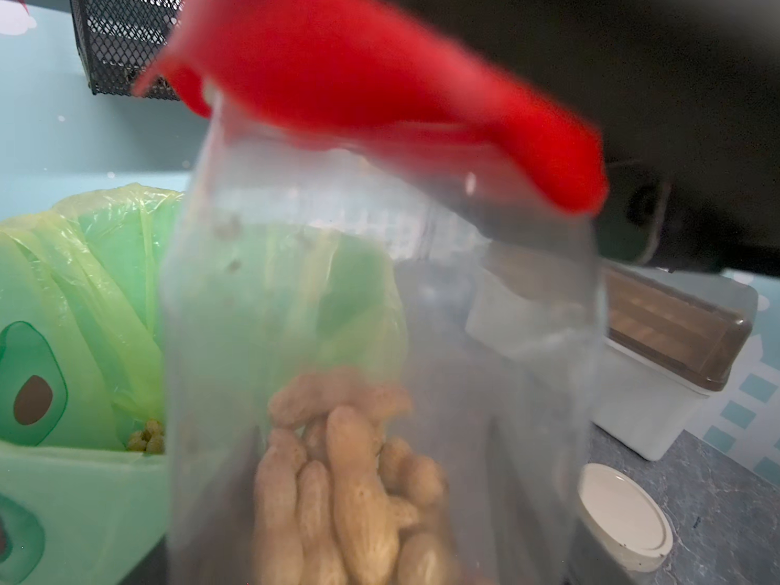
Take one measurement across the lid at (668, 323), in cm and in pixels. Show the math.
Physical size ~ 8.8 cm
Edges: (653, 362), (681, 291)
Size in the image = sqrt((681 - 653)**2 + (362 - 291)**2) = 76 px
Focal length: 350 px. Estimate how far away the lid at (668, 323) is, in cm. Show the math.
Depth = focal length * physical size / size in the image = 350 * 8.8 / 76 = 40.5 cm
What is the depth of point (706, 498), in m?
0.436
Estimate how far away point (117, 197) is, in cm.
25.0
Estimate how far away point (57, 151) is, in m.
0.426
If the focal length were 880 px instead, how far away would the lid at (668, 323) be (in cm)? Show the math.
Depth = focal length * physical size / size in the image = 880 * 8.8 / 76 = 101.9 cm
